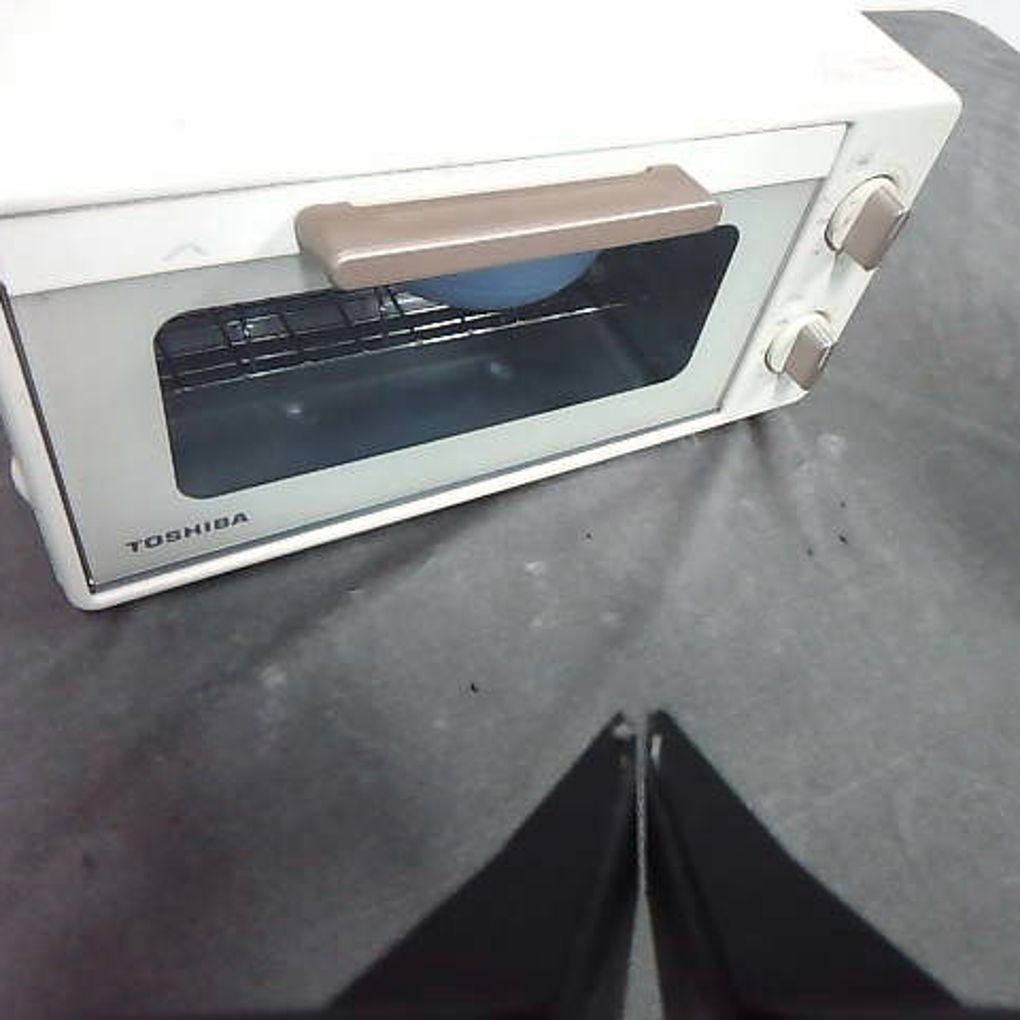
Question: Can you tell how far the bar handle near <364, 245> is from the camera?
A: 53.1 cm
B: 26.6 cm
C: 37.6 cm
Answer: B: 26.6 cm

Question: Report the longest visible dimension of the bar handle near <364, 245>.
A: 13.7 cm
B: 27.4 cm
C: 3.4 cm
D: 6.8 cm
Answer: A: 13.7 cm

